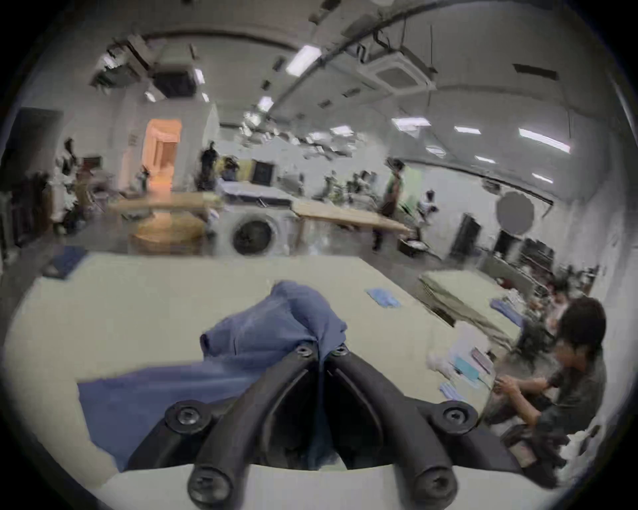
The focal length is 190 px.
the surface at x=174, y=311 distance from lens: 44.3 cm.
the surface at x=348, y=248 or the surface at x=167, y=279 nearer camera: The surface at x=167, y=279.
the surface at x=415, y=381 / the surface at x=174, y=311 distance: 74.6 cm.
